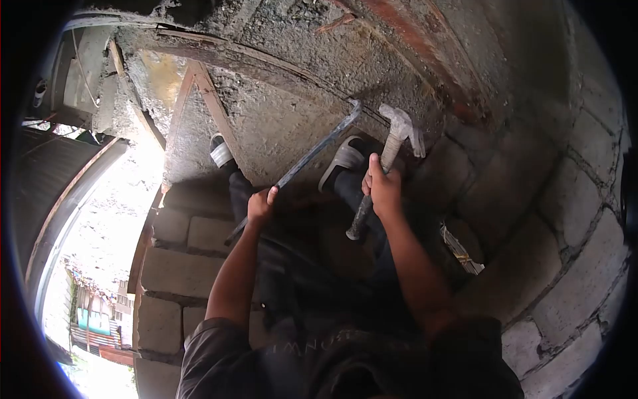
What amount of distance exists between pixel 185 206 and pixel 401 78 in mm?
995

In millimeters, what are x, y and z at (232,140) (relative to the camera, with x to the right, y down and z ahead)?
(-327, -209, 642)

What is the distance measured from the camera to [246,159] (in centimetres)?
70.6

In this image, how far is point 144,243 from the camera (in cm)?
56.8

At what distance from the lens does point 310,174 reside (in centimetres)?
84.7

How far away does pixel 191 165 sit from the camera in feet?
2.712

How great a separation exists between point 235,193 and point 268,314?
49.3 centimetres

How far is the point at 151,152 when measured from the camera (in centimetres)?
141.7

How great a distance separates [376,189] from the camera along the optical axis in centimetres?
37.9

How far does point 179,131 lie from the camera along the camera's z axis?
2.327 feet

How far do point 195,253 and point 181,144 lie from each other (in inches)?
19.74

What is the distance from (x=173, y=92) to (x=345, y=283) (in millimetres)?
1199

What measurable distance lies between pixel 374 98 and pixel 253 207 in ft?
1.460

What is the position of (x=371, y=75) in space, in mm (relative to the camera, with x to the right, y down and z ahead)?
(117, -320, 445)

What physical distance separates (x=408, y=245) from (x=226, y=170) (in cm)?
96.0

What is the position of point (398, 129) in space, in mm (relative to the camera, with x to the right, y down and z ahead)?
(126, -123, 324)

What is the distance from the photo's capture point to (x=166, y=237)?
0.628 m

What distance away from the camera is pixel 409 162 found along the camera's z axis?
0.762 m
